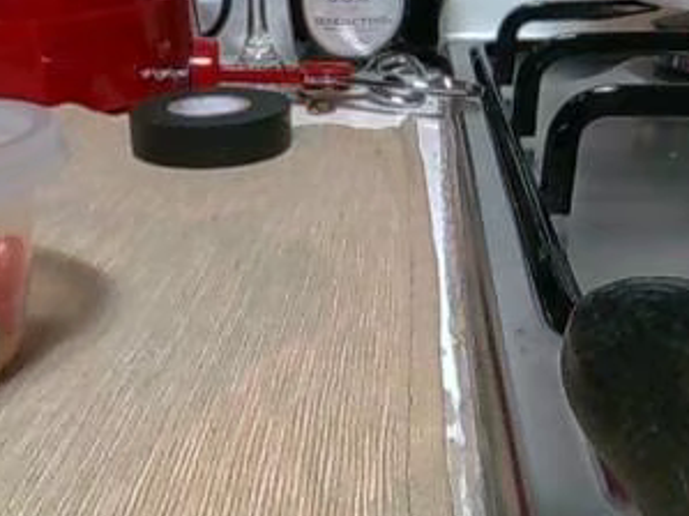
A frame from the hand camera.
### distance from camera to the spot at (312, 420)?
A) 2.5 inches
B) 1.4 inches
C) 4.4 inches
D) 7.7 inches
D

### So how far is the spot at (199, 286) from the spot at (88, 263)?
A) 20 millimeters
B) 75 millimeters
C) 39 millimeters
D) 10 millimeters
C

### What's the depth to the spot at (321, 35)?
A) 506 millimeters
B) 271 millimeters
A

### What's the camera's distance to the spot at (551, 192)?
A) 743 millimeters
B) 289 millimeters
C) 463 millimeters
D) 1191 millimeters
B

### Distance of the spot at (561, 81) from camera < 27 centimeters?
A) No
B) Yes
A

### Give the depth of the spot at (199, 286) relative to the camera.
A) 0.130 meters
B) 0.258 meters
B

